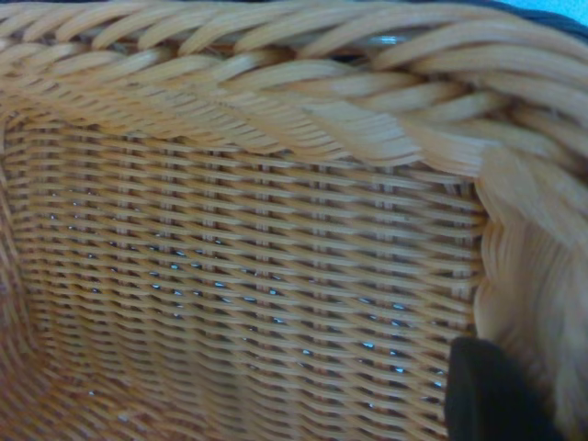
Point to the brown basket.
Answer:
(229,257)

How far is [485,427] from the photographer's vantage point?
8.8cm
